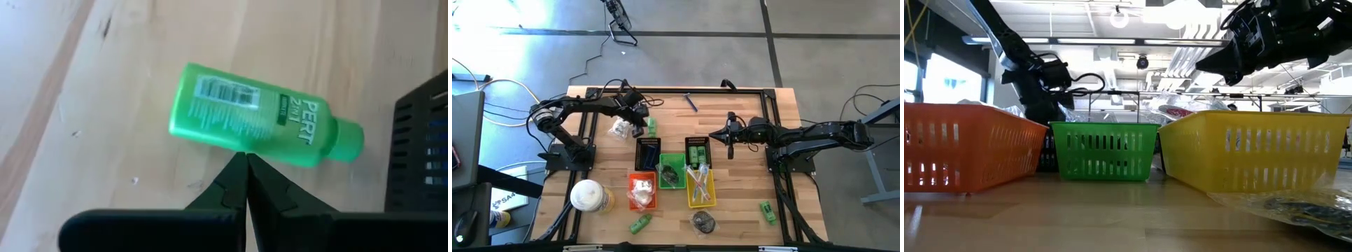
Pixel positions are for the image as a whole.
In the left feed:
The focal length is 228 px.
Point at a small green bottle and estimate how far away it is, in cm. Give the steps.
Pixel: (259, 115)
Edge pixels: (175, 97), (362, 144)
Size in the image = √((362 - 175)² + (144 - 97)²) = 193 px
Real size ≈ 9.7 cm
Distance from the camera = focal length · real size / size in the image = 228 · 9.7 / 193 = 11.5 cm
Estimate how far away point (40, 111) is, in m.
0.119
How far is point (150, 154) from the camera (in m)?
0.123
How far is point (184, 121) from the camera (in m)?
0.105
